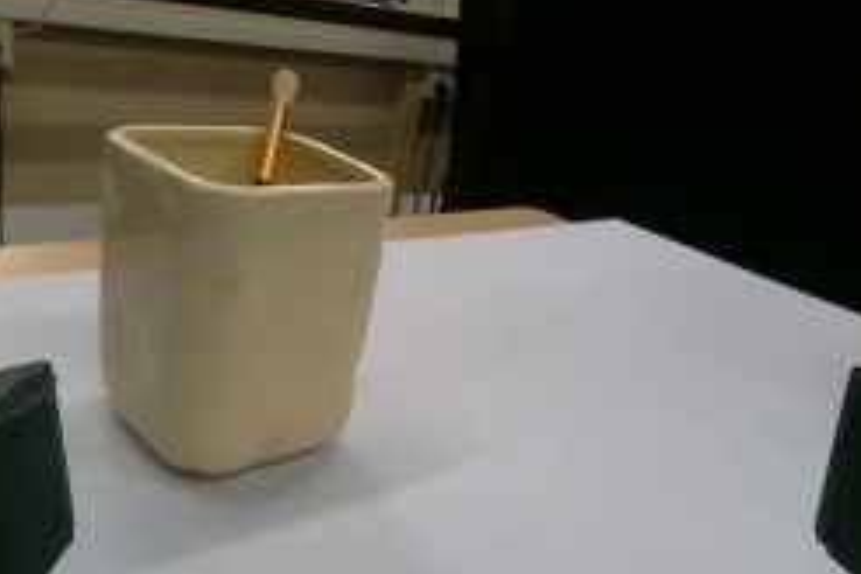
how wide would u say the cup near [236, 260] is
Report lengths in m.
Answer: 0.098
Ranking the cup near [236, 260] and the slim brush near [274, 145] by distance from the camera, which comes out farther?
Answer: slim brush
